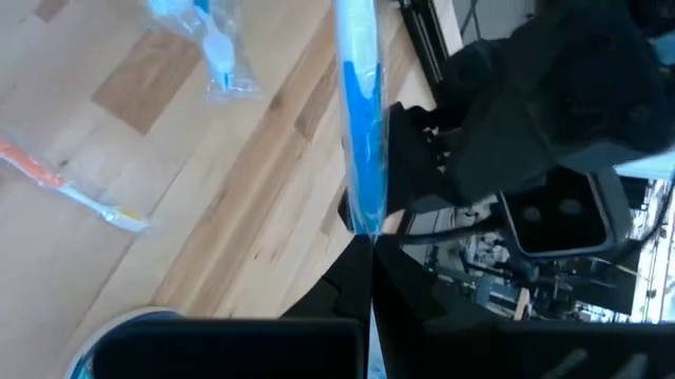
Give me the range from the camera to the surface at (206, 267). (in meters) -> About 0.354 m
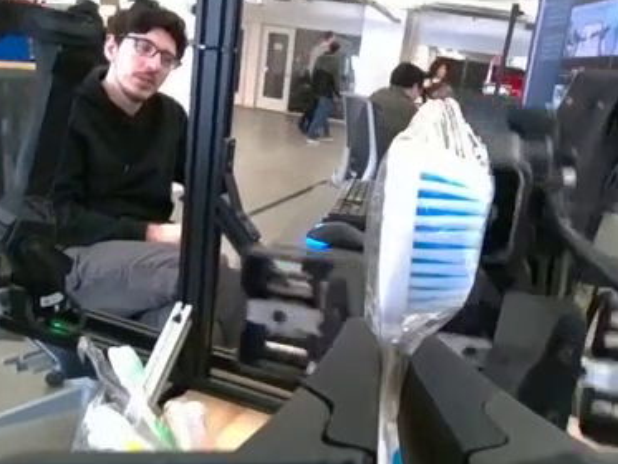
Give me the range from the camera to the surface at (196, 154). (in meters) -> About 0.560 m
